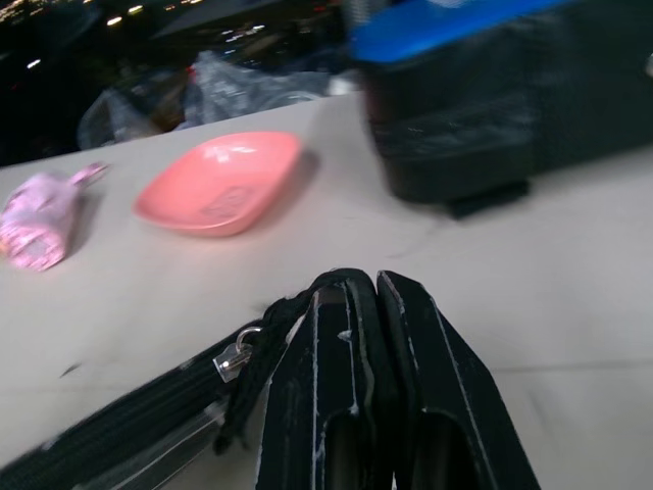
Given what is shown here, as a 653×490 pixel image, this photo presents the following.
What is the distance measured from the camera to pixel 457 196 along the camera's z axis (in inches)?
11.61

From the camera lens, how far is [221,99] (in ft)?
2.947

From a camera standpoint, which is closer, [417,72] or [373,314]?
[373,314]

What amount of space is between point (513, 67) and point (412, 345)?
9.36 inches

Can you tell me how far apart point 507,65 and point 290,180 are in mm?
228

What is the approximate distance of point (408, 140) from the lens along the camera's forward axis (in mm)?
280

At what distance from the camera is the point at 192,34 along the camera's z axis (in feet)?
2.945

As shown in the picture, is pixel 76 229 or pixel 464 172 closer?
pixel 464 172

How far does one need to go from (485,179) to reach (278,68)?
745 mm

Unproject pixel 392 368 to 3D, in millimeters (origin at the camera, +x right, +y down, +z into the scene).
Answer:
(12, 20, 67)

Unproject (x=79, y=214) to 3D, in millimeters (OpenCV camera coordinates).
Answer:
(-295, -38, 490)

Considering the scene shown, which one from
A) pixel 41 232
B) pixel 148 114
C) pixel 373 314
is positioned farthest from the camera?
pixel 148 114

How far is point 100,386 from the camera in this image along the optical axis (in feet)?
0.928

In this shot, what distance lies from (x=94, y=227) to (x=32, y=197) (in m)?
0.066

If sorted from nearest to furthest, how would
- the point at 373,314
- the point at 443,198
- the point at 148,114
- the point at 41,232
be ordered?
1. the point at 373,314
2. the point at 443,198
3. the point at 41,232
4. the point at 148,114

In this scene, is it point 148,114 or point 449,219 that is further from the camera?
point 148,114

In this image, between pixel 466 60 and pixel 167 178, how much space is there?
1.013 feet

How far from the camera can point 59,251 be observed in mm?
393

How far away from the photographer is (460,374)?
0.063 m

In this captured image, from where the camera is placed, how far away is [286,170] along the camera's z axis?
37.8 cm

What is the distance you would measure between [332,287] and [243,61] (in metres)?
0.939

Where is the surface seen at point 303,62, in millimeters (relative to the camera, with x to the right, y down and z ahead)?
(-38, -410, 899)

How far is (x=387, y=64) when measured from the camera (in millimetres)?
254
